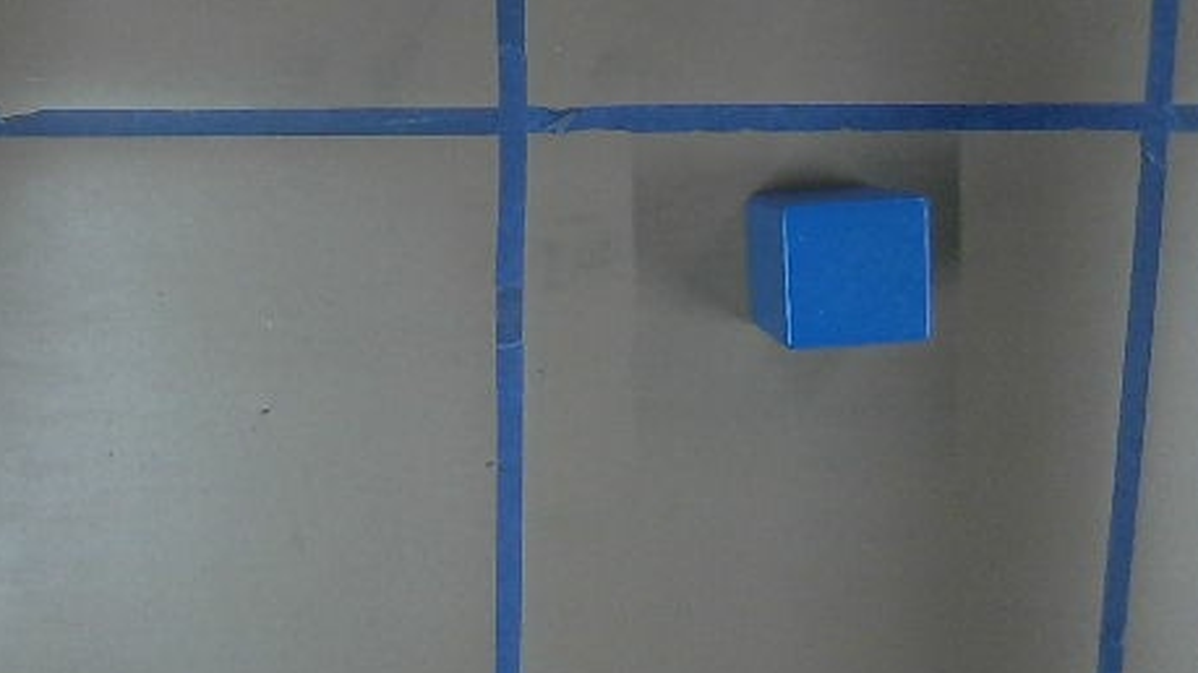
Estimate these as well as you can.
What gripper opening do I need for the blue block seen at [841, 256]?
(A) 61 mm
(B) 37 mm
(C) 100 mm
(A)
